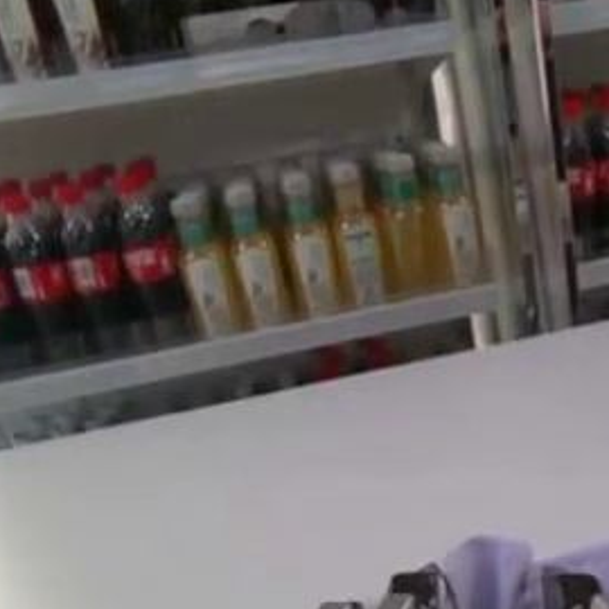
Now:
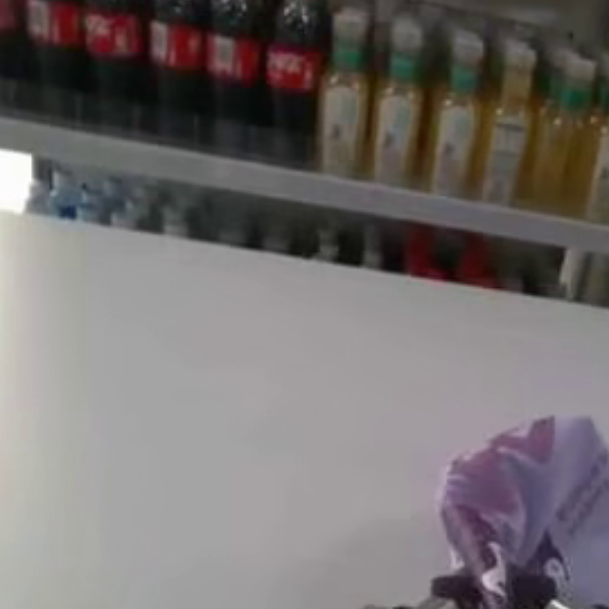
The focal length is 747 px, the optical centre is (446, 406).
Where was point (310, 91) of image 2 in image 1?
[172, 274]
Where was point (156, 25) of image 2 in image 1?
[18, 272]
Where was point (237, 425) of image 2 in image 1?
[88, 581]
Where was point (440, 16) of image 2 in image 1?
[275, 168]
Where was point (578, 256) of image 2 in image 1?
[479, 321]
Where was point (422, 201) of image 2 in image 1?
[310, 328]
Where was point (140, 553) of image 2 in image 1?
out of view
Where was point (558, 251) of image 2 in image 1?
[453, 322]
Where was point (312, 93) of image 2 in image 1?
[175, 275]
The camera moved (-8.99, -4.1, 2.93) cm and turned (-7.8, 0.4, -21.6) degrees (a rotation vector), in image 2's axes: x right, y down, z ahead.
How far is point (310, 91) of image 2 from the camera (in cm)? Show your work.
In image 1: (172, 274)
Lens distortion: small
Corrected for the turn = (172, 274) rotated by (7.8, -0.4, 21.6) degrees = (245, 69)
Parallax in x = 245 - 310 = -65 px
Pixels from centre = 245 - 446 = -201 px
Depth = (focal length * move right - pixels from centre * move ahead) / parallax = (747 * (-8.99) - (-201) * 2.93) / (-65) = (-6715.53 - (-588.93)) / (-65) = -6126.6 / (-65) = 94.3 cm
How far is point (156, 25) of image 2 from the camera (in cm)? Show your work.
In image 1: (18, 272)
Lens distortion: small
Corrected for the turn = (18, 272) rotated by (7.8, -0.4, 21.6) degrees = (93, 5)
Parallax in x = 93 - 156 = -63 px
Pixels from centre = 93 - 446 = -353 px
Depth = (focal length * move right - pixels from centre * move ahead) / parallax = (747 * (-8.99) - (-353) * 2.93) / (-63) = (-6715.53 - (-1034.29)) / (-63) = -5681.24 / (-63) = 90.2 cm
